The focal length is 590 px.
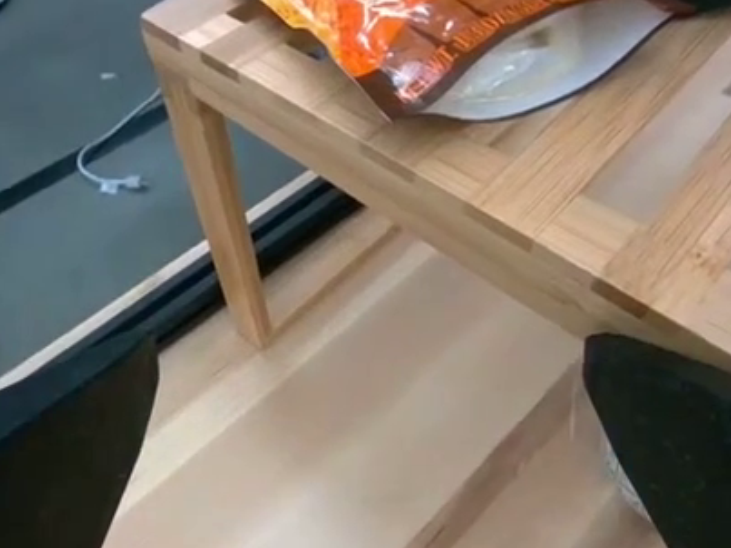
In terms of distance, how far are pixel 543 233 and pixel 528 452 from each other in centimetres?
18.0

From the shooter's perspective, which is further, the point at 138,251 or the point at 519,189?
the point at 138,251

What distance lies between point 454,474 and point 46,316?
117.9 centimetres

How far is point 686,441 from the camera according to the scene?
86mm

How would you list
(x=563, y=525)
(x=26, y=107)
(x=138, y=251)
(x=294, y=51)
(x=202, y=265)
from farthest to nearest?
(x=26, y=107) > (x=138, y=251) > (x=202, y=265) > (x=563, y=525) > (x=294, y=51)

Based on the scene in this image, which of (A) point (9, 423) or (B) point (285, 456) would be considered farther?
(B) point (285, 456)

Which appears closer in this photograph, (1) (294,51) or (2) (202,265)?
(1) (294,51)

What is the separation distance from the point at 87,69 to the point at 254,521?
6.217 feet

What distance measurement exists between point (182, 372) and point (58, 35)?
6.819ft

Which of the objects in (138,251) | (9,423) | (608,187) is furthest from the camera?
(138,251)

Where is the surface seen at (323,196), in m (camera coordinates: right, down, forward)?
(-0.026, -0.046, 0.347)

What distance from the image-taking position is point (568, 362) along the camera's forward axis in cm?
30.2

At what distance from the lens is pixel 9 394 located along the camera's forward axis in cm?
7.4

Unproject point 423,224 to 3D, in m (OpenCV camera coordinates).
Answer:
(0.013, -0.012, 0.141)

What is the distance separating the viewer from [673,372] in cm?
8.9

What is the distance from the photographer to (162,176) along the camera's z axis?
4.835ft

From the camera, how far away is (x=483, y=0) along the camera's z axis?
0.446 ft

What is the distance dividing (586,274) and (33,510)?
0.099 meters

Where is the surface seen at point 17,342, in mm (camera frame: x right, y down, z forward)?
(-726, 143, 1155)

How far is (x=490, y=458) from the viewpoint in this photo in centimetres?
27.0

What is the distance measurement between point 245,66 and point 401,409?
0.182m

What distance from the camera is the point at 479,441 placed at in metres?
0.275

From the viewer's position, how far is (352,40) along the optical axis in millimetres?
133
